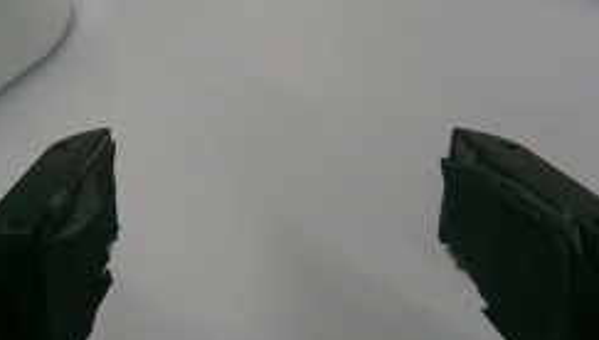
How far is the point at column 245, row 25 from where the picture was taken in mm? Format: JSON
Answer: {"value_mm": 219}
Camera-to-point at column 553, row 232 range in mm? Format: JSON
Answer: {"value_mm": 75}
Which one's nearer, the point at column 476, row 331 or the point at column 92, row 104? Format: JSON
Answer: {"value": "point at column 476, row 331"}
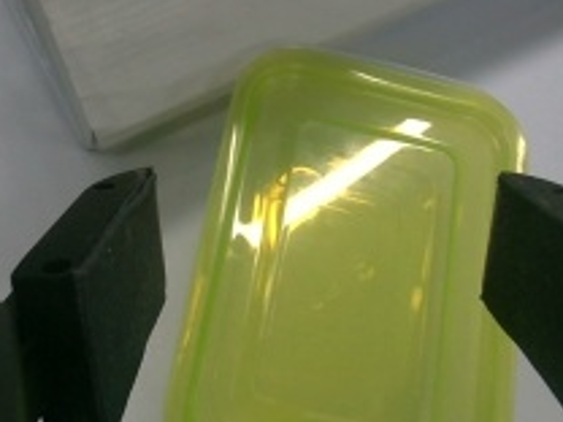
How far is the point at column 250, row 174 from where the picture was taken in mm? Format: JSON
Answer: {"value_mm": 203}
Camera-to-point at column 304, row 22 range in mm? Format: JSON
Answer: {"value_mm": 263}
